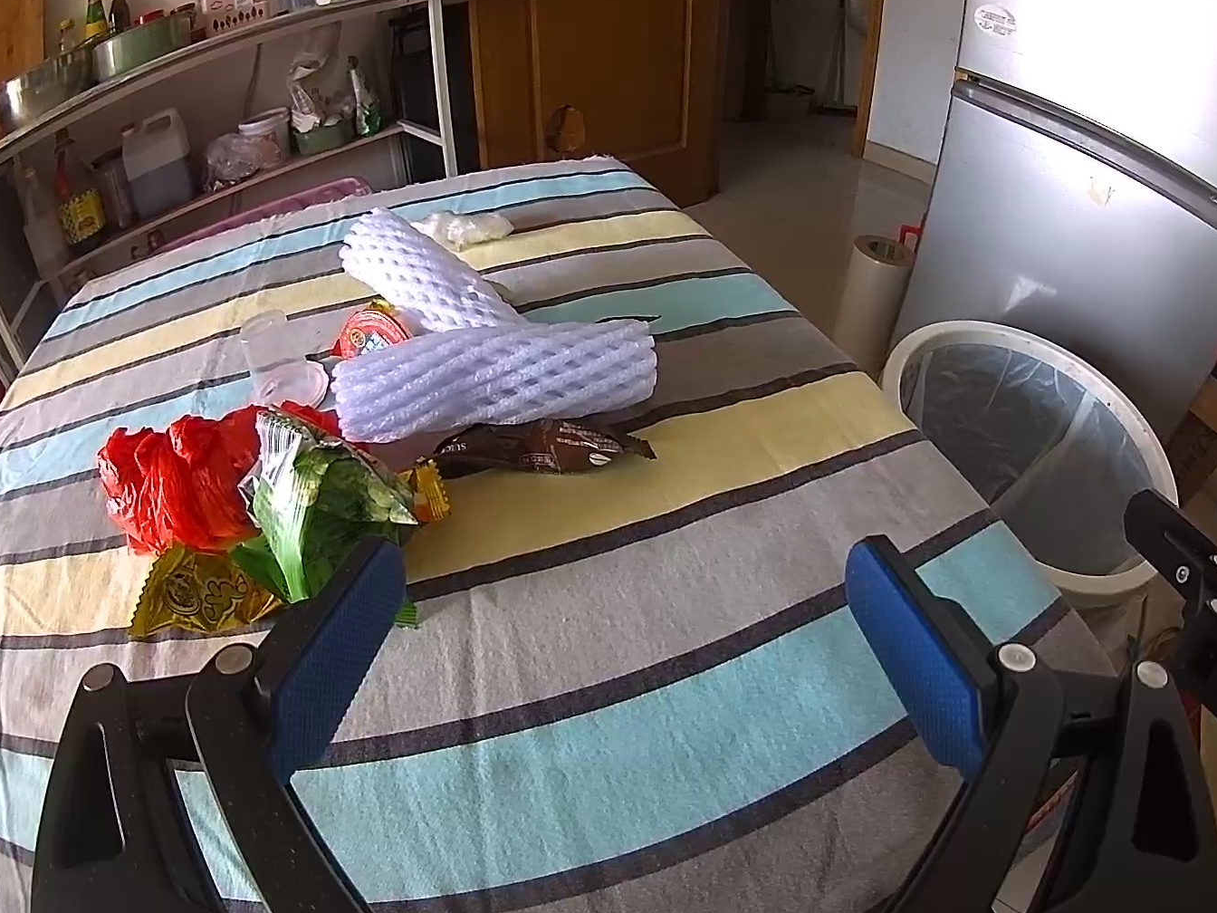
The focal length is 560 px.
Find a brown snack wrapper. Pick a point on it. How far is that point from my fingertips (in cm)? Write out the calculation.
Where the fingertips would meet: pixel (627, 526), depth ≈ 13.1 cm
Brown snack wrapper: pixel (542, 448), depth ≈ 20.3 cm
Forward = object depth - fingertip depth = 20.3 - 13.1 = 7.2 cm
Right of the fingertips ≈ -3.2 cm
Down from the fingertips ≈ -1.0 cm
Total distance = √(forward² + right² + down²) = √(7.2² + (-3.2)² + (-1.0)²) = 7.9 cm
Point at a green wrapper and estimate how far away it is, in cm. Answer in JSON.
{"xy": [321, 509], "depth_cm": 13.3}
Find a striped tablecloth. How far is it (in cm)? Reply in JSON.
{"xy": [635, 652], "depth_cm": 15.2}
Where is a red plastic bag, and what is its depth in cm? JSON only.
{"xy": [171, 482], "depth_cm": 13.9}
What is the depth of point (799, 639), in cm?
15.3
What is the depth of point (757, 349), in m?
0.270
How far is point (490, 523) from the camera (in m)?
0.189
